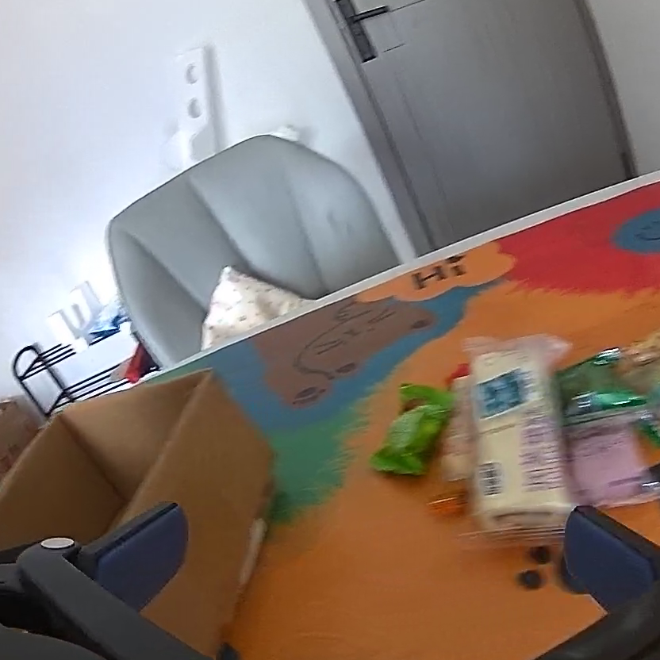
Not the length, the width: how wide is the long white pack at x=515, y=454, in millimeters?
It's about 43 millimeters across.

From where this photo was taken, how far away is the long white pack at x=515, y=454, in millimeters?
Its depth is about 272 millimeters.

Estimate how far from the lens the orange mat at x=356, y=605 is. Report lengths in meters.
That's 0.292 meters.

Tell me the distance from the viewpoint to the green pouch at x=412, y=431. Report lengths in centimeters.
Roughly 34.9 centimeters from the viewpoint.

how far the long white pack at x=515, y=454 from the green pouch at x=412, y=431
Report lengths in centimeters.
Close to 8.9 centimeters.

